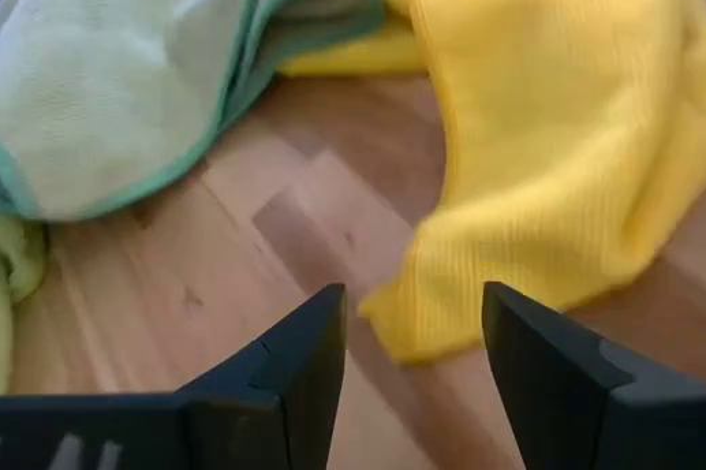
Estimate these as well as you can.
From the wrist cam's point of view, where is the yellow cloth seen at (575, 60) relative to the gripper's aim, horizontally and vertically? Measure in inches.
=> right: 1.9, then up: 2.2
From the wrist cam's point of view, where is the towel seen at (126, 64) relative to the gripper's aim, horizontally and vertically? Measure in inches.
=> left: 4.9, then up: 2.1
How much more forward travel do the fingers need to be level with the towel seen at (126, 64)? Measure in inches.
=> 4.5
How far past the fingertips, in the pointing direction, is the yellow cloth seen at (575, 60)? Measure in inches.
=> 1.8
